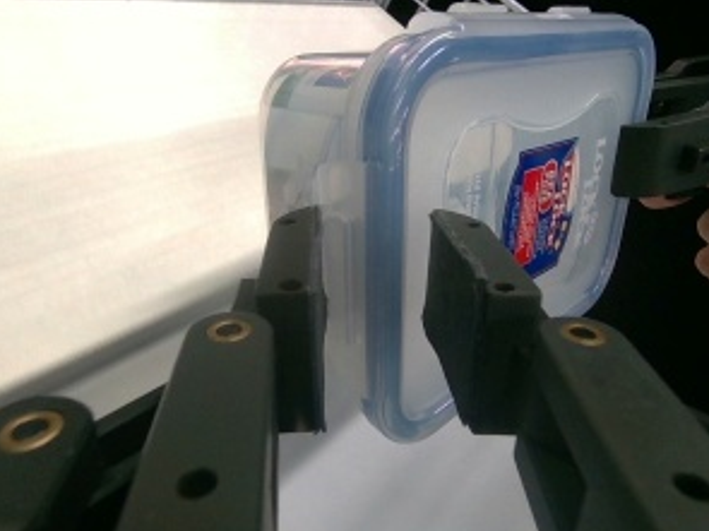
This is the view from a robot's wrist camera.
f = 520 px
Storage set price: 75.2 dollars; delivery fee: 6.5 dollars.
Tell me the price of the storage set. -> The storage set costs 75.2 dollars.
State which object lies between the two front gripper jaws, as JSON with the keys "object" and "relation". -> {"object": "plastic container", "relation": "between the gripper jaws"}
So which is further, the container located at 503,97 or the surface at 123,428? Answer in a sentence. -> Between the container located at 503,97 and the surface at 123,428, the greater distance from the camera belongs to the container located at 503,97.
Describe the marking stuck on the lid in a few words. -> Blue and red brand label
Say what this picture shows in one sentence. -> Black gripper jaws are positioned around the edge of a clear plastic food container with a blue-rimmed lid, in front of a pale surface.
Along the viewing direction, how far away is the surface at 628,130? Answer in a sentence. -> The distance from the camera to the surface at 628,130 comes out to 163 mm.
